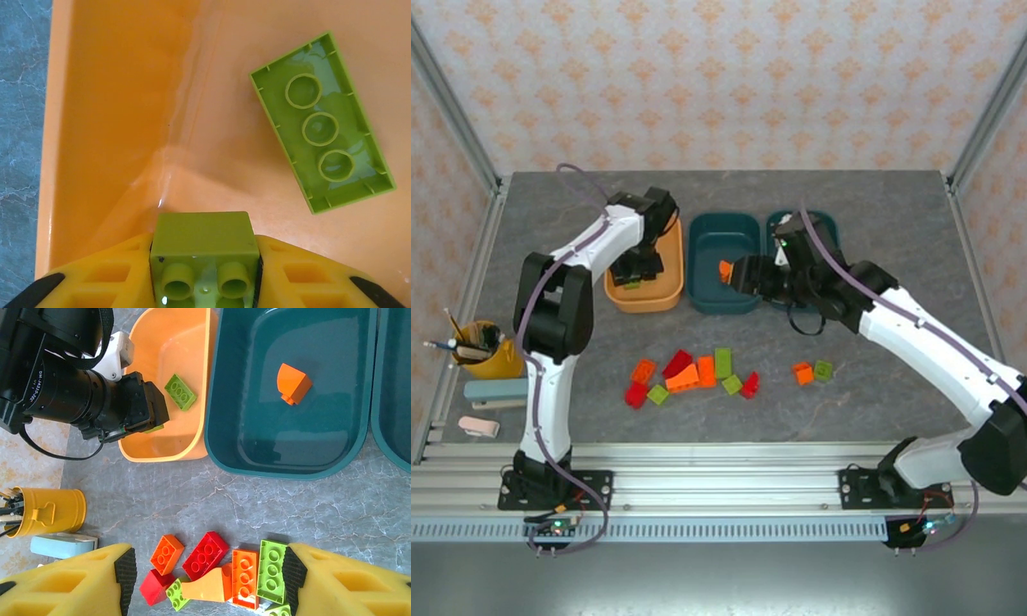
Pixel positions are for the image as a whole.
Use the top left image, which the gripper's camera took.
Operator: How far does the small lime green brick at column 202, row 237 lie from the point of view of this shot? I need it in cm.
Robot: 7.7
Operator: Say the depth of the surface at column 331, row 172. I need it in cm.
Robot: 10.1
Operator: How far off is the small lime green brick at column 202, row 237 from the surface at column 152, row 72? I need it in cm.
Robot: 6.3
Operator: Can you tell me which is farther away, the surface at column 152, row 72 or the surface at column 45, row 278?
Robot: surface at column 152, row 72
